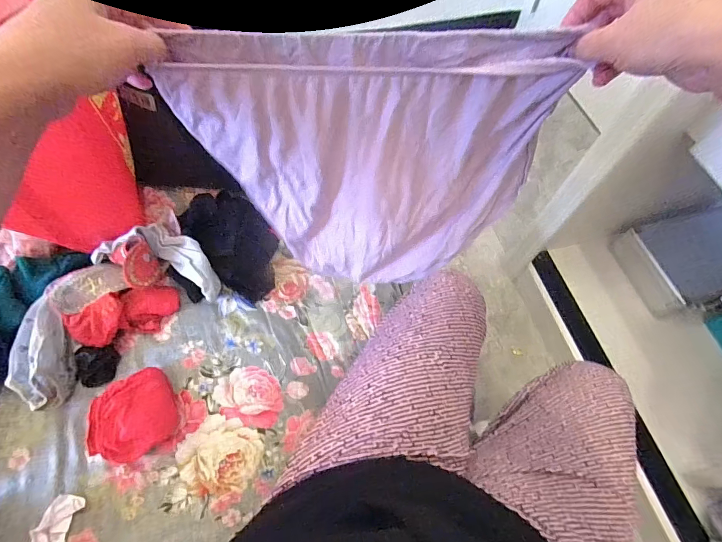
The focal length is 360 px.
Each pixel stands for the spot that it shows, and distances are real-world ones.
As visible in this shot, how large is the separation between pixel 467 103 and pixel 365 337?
363 millimetres

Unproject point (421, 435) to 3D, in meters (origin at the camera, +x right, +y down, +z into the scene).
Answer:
(0.070, 0.189, 0.414)

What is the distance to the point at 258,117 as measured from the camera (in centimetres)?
31.7

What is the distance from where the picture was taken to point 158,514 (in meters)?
0.435

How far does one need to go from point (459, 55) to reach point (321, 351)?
1.373ft

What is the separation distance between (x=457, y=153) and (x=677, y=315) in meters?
0.886

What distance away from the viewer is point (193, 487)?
45.2cm

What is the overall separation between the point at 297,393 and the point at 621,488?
1.364ft

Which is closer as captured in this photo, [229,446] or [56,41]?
[56,41]

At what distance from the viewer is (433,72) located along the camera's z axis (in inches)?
11.51

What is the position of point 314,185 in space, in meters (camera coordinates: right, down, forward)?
(-0.049, -0.091, 0.381)

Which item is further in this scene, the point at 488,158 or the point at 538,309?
the point at 538,309

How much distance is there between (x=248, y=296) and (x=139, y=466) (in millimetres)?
253

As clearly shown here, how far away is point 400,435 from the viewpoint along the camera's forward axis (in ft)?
1.327

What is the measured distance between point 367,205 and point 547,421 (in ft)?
1.264

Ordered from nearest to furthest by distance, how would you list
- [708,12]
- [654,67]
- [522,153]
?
[708,12] < [654,67] < [522,153]

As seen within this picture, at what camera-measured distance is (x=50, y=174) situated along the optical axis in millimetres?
428

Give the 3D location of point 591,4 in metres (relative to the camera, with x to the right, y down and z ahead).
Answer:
(0.180, -0.207, 0.280)

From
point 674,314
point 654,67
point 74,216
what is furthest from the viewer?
point 674,314

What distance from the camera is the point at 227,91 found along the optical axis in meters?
0.296

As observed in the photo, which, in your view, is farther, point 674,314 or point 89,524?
point 674,314

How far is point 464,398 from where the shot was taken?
469 mm

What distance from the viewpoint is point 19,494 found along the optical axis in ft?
1.442
